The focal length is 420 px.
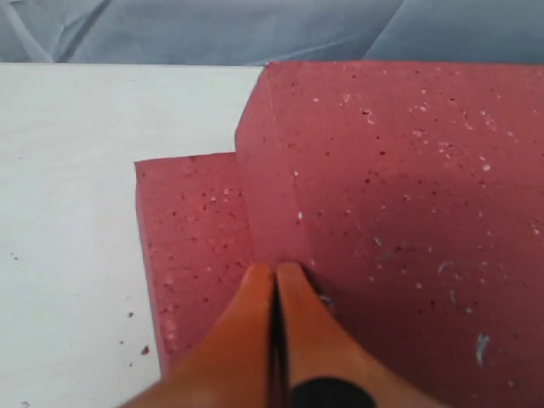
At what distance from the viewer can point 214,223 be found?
162 mm

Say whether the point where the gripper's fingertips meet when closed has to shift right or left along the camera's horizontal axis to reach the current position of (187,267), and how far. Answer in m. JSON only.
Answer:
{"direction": "left", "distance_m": 0.032}

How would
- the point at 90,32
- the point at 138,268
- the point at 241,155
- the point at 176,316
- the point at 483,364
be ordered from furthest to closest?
the point at 90,32 → the point at 138,268 → the point at 241,155 → the point at 176,316 → the point at 483,364

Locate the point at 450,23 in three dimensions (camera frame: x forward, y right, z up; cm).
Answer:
(34.5, 14.6, 13.2)

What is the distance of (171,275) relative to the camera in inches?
5.88

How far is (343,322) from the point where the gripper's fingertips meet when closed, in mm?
22

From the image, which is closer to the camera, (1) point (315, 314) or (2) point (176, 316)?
(1) point (315, 314)

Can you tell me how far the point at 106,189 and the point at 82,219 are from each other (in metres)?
0.02

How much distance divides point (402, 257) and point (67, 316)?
0.466 feet

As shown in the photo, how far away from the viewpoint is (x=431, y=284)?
11.3cm

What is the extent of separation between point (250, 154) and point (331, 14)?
196 millimetres

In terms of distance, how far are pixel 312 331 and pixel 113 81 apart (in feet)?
0.65

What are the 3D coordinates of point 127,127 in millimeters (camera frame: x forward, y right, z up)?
(224, -77, 31)

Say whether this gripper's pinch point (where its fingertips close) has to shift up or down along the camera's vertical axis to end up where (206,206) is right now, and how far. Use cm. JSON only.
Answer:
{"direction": "up", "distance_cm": 2.4}

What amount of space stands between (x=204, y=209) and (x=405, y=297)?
0.275ft

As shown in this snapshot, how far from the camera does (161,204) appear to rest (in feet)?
0.53

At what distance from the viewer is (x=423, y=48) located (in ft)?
1.20

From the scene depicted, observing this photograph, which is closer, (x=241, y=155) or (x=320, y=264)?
(x=320, y=264)

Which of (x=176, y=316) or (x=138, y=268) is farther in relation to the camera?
(x=138, y=268)

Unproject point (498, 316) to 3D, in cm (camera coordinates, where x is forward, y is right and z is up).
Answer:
(11.4, 6.1, -3.5)

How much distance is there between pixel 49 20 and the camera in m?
0.26

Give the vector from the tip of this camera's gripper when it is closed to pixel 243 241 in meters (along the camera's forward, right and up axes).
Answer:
(0.043, -0.012, 0.010)

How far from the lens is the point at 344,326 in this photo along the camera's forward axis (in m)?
0.10

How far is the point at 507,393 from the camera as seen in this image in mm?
108

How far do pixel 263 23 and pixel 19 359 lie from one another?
9.72 inches

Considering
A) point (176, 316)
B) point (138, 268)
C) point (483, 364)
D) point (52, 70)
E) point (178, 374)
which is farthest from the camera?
point (52, 70)

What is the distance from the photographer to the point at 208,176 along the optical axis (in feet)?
0.56
